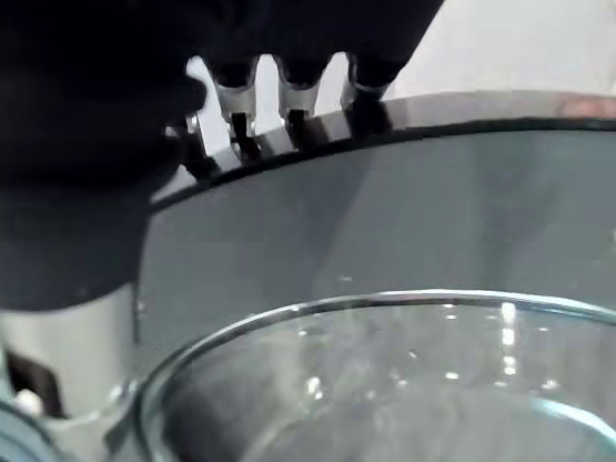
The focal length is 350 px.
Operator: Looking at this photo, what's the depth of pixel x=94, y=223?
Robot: About 2.5in from the camera.
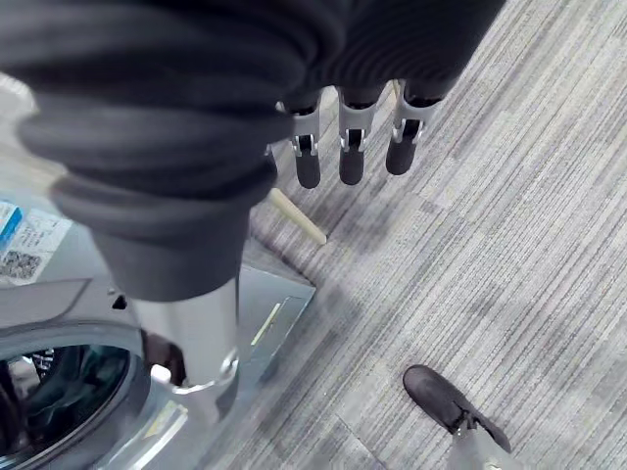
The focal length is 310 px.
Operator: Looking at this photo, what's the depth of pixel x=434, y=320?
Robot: About 22.2in from the camera.
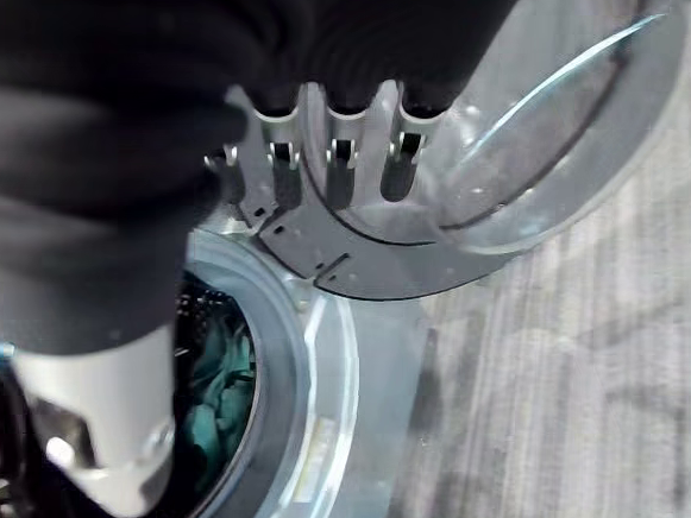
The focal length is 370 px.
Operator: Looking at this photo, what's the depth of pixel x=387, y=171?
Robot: About 7.2in from the camera.
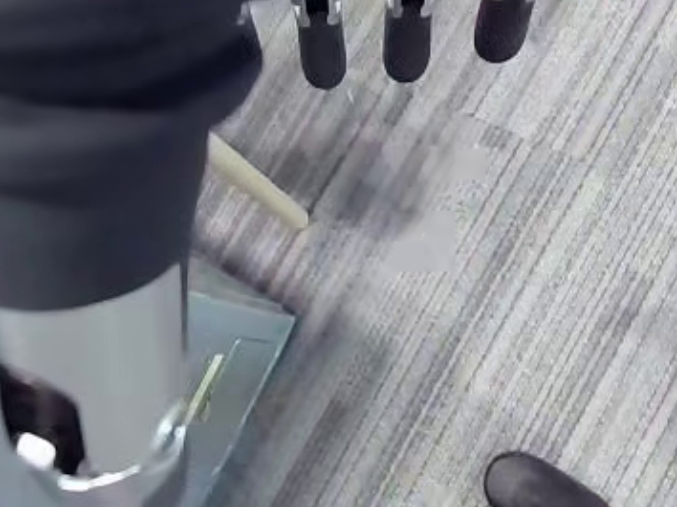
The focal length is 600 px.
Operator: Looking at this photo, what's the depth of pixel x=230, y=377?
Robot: About 21.6in from the camera.
